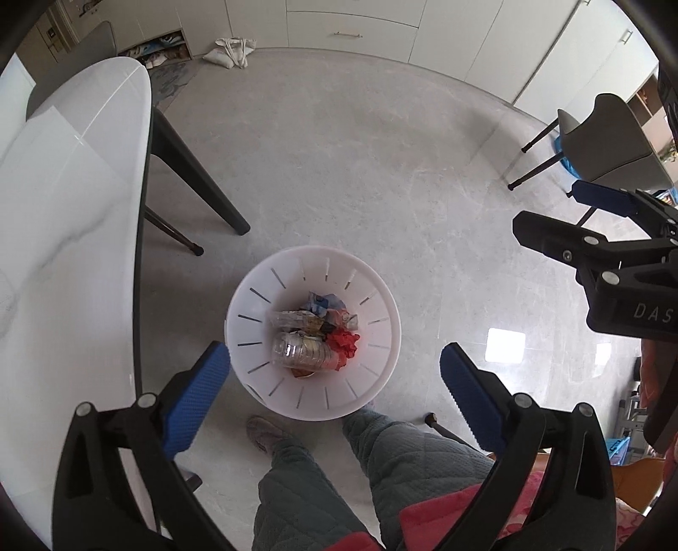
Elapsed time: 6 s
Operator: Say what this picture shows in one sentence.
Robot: A top-down view of a room with a pale tiled floor, where a white bin holding some rubbish stands beside a glossy white table, with gripper jaws at the edges of the view.
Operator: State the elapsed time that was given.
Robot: 6 seconds
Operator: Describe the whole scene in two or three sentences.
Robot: A round white bin with a clear plastic bottle and other rubbish inside stands on a shiny light grey floor, next to a white marble-patterned table. A person in quilted grey-green trousers is at the bottom of the view, and black gripper jaws with blue pads reach in from the edges. White cabinets line the far side of the room, and a grey chair stands to the right.
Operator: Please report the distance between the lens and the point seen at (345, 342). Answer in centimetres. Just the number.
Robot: 50.1
